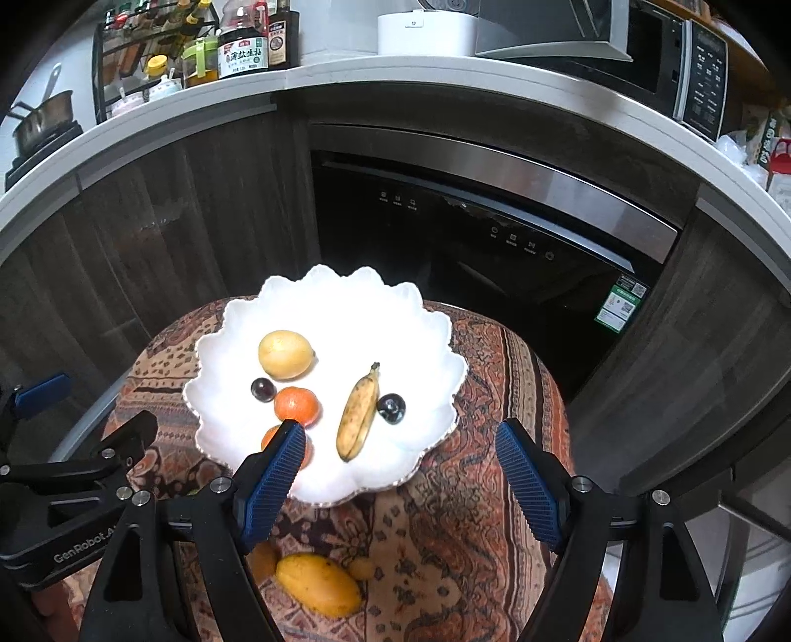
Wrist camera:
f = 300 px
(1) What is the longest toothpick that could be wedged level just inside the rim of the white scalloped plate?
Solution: 26.2 centimetres.
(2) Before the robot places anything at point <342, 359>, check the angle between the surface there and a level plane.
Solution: 11 deg.
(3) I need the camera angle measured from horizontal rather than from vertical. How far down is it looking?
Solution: 45 deg.
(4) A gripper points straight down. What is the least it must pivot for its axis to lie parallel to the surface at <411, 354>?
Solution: 52 deg.
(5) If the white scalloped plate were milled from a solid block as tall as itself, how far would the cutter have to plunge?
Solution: 5.9 centimetres.
